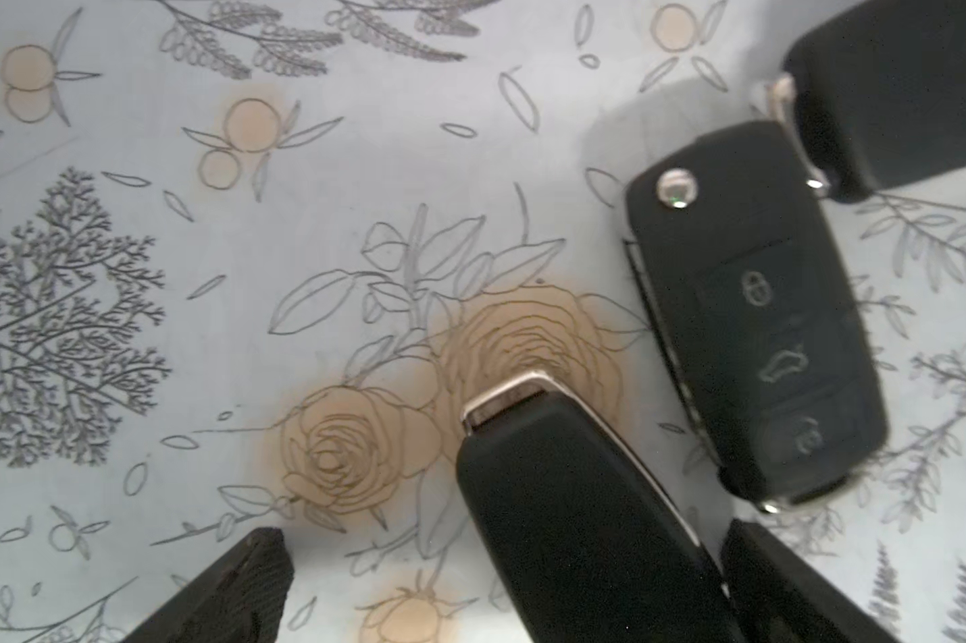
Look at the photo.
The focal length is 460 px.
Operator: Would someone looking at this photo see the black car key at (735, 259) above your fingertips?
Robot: yes
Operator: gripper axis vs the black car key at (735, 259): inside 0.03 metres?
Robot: no
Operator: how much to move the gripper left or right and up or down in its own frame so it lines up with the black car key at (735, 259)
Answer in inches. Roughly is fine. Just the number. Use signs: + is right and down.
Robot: (2, -2)
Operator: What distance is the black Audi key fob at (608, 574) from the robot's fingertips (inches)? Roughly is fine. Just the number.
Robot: 1
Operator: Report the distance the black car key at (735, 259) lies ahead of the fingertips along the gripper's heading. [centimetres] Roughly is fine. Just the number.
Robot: 1
